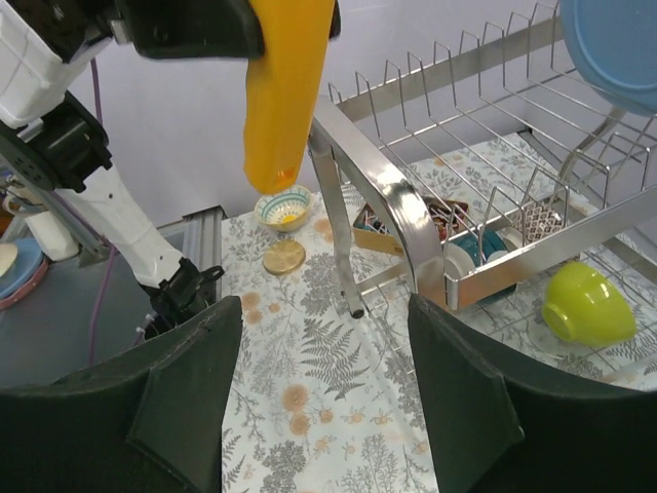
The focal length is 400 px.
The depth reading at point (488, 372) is 7.8 centimeters.
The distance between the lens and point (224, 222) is 92.2 centimeters.
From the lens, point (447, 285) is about 23.8 centimeters away.
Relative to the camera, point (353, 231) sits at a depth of 75.4 centimeters.
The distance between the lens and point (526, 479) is 6.6 centimeters.
